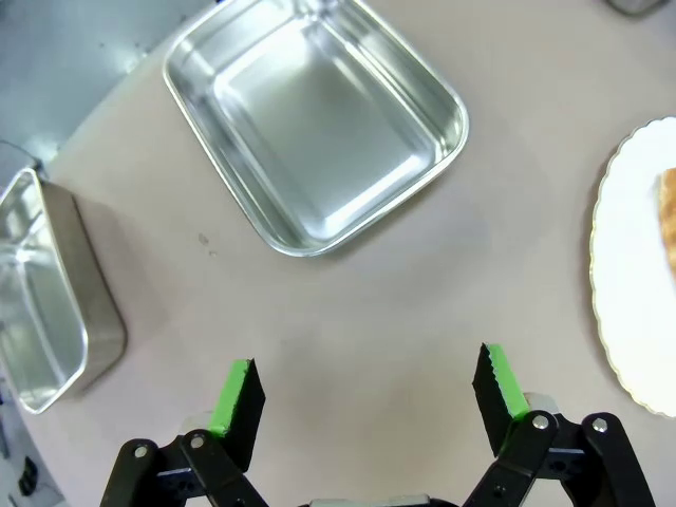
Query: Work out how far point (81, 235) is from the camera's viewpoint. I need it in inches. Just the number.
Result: 10.7
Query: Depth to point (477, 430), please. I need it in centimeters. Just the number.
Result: 22.0
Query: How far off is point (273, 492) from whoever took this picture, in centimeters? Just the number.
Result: 23.8
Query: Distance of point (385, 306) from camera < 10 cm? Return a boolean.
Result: false
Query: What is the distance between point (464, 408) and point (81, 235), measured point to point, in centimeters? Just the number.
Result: 31.9
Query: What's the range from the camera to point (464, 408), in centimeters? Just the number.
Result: 22.3
